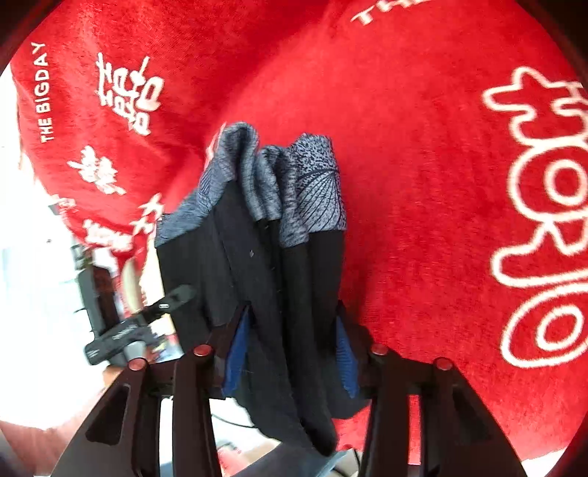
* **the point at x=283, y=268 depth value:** 11.2 cm
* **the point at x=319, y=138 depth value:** 11.8 cm
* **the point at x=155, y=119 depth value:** 28.9 cm
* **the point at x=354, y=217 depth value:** 15.2 cm
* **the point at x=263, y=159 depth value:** 11.0 cm
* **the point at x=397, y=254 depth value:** 12.9 cm
